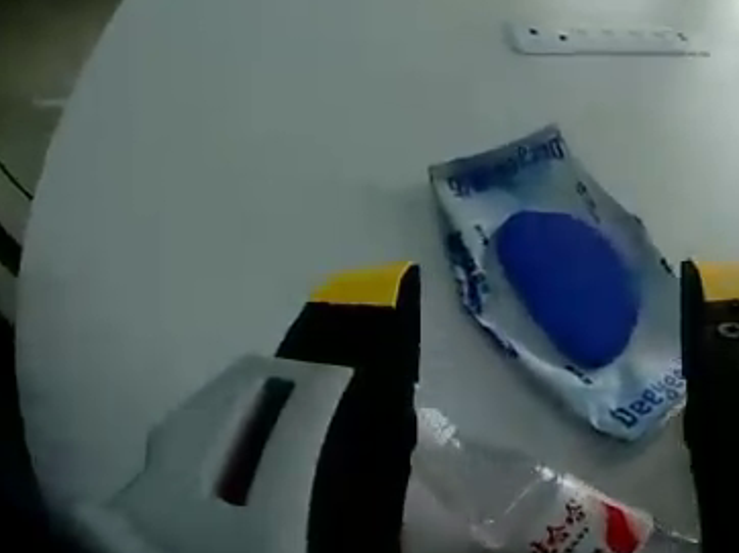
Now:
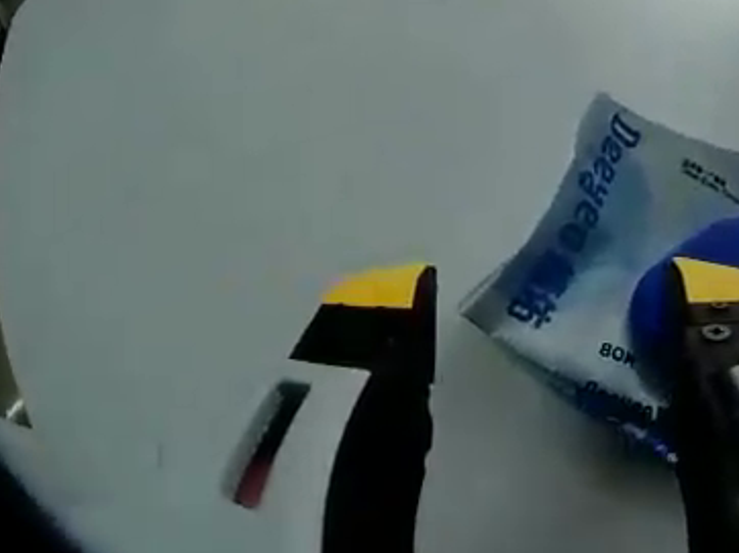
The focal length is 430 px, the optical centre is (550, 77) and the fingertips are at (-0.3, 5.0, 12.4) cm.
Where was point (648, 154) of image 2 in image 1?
[560, 165]
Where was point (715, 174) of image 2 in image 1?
[592, 199]
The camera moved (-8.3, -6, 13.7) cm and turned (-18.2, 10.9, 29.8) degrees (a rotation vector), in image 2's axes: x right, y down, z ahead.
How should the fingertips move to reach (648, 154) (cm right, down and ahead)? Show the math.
Match in image 1: (560, 165)
Lens distortion: small
Without the rotation = (560, 165) rotated by (18.2, -10.9, -29.8) degrees = (488, 37)
Disparity in x = 488 - 648 = -160 px
Pixels from centre = 488 - 550 = -62 px
Depth = (focal length · move right - pixels from centre · move ahead) / disparity = (430 · (-8.3) - (-62) · 13.7) / (-160) = (-3569 - (-849.4)) / (-160) = -2719.6 / (-160) = 17.0 cm
Right of the camera = (x - centre x) · depth / focal length = (648 - 550) · 17.0 / 430 = 3.9 cm
Down from the camera = (y - centre y) · depth / focal length = (154 - 77) · 17.0 / 430 = 3.0 cm
Offset = (right, down, depth) - fingertips = (3.9, 3.0, 17.0) - (-0.3, 5.0, 12.4) = (4.2, -2.0, 4.6) cm
Would the fingertips close on that exact spot? no
